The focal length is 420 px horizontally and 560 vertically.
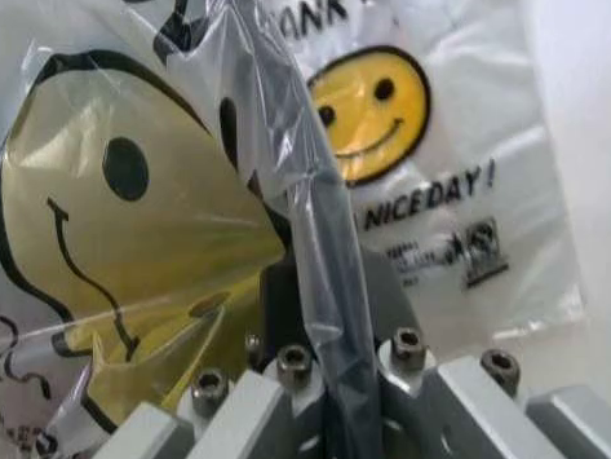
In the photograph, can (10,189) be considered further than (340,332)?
Yes

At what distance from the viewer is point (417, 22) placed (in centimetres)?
35.5

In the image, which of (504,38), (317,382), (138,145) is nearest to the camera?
(317,382)

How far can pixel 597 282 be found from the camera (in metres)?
0.373

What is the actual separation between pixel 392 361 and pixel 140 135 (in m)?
0.088

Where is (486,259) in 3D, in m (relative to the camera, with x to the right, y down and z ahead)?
(0.156, 0.020, 0.374)

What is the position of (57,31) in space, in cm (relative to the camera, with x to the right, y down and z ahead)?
(-7.6, -4.5, 12.3)

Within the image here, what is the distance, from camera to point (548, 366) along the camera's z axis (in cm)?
38.9

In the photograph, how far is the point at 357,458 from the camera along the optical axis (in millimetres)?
90

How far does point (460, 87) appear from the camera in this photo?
1.176ft

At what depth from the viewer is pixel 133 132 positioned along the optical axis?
125mm

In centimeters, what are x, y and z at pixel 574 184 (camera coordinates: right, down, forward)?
(22.3, -2.8, 36.5)

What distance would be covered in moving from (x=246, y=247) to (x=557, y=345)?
1.176ft

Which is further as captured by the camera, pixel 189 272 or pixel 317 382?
pixel 189 272

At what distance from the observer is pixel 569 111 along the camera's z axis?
0.359 metres

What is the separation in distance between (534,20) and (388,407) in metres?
0.345

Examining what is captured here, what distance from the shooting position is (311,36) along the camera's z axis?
0.377 metres

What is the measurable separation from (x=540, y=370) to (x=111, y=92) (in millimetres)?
401

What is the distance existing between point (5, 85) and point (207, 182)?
7.2 centimetres

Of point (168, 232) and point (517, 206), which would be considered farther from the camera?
point (517, 206)

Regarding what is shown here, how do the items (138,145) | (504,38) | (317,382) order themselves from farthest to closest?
(504,38)
(138,145)
(317,382)

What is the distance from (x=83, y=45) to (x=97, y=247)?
0.047m

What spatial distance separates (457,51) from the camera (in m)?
0.355
